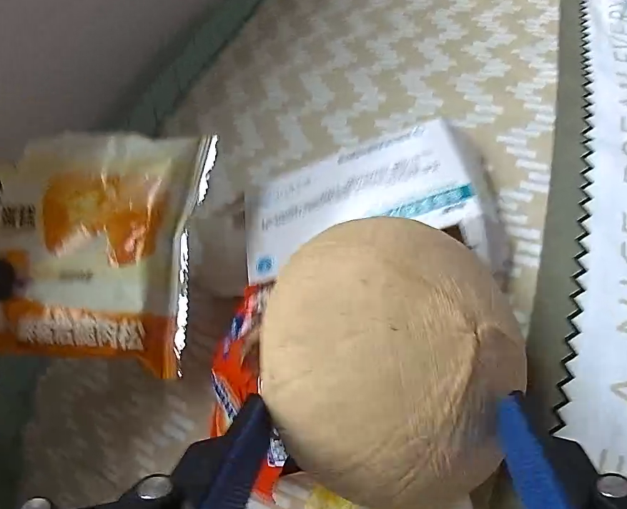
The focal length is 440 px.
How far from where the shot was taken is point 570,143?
19.8 centimetres

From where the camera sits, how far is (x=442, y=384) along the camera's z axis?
0.105 metres

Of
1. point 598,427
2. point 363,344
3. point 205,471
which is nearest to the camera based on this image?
point 205,471

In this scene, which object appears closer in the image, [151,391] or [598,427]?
[598,427]

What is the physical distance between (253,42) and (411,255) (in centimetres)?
30.6

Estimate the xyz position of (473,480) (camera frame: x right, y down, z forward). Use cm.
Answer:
(4.6, 6.7, 11.1)

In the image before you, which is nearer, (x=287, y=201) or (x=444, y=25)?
(x=287, y=201)

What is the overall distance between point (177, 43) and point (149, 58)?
34 mm

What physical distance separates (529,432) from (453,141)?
5.68 inches

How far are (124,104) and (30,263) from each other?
0.273 metres

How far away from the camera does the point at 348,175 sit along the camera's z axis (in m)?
0.203

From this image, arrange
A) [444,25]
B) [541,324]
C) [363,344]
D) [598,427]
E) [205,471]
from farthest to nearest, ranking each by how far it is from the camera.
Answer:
[444,25] → [541,324] → [598,427] → [363,344] → [205,471]

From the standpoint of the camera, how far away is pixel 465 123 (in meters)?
0.227

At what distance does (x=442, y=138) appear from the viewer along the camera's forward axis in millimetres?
193

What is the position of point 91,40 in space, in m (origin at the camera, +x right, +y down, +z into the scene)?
(-0.221, -0.207, 0.351)

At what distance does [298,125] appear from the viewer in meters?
0.270

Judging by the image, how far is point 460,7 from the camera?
11.26 inches

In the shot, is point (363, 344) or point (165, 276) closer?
point (363, 344)

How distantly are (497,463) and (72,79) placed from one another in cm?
43.5

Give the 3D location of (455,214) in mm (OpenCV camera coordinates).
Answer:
(57, -17, 171)

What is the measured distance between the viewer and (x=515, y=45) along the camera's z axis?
24.8 cm

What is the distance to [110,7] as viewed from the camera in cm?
35.4

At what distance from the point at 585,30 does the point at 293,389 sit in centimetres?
30.2
